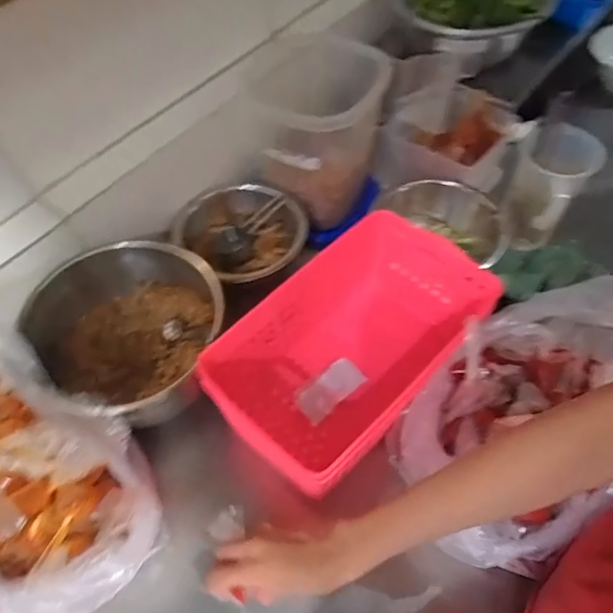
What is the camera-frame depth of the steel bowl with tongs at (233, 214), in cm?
65.7
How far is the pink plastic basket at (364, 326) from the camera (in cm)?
52.5
